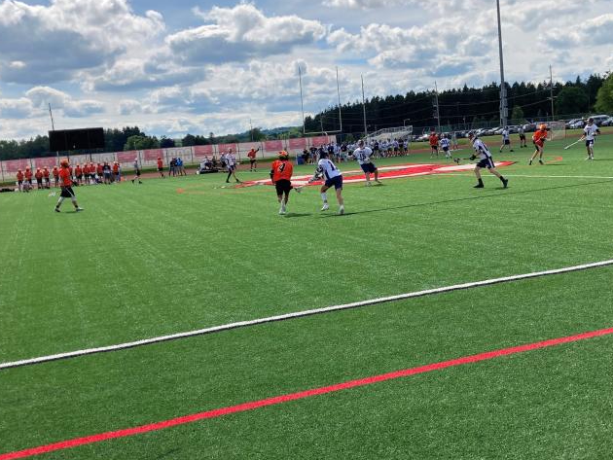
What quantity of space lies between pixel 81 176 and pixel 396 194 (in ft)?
152

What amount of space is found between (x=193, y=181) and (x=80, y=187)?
11.5 m

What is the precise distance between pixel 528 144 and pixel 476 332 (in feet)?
176

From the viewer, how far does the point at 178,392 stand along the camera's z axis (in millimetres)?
5238

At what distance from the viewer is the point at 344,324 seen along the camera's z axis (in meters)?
6.63

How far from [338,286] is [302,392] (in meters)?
3.61

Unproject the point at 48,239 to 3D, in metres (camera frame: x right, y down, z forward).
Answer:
(-6.46, 0.26, 17.01)

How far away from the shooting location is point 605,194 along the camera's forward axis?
15.3 metres

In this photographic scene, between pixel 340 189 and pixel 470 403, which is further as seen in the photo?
pixel 340 189

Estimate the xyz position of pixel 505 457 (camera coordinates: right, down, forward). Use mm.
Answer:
(1128, 1292, 3589)

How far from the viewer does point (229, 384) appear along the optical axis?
528 cm

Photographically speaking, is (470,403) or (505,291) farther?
(505,291)

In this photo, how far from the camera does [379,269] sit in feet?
30.4

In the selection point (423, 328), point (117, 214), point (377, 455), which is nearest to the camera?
point (377, 455)

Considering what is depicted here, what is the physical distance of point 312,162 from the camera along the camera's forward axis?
61.0 meters

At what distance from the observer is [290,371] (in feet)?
17.8

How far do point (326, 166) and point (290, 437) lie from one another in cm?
1274

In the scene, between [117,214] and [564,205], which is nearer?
[564,205]

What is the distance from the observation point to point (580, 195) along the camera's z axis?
15657 millimetres

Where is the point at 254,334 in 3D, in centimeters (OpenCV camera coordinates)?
(-52, 105, 664)

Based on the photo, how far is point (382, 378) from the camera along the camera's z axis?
5004 millimetres

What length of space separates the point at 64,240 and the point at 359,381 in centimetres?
1313

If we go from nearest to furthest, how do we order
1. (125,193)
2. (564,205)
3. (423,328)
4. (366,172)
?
1. (423,328)
2. (564,205)
3. (366,172)
4. (125,193)
